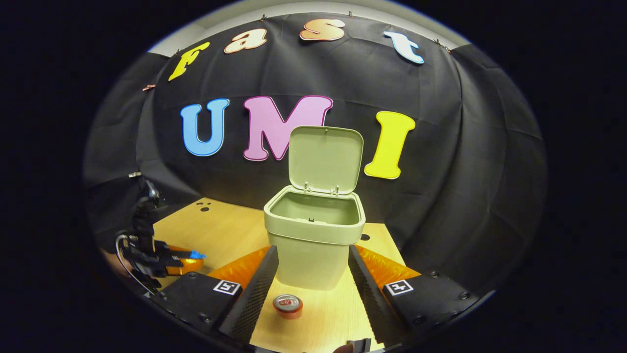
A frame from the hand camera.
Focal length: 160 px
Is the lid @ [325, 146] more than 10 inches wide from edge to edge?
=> No
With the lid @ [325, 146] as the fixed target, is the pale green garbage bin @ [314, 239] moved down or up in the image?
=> up
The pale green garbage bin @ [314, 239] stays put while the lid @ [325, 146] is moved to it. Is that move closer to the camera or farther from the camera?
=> closer
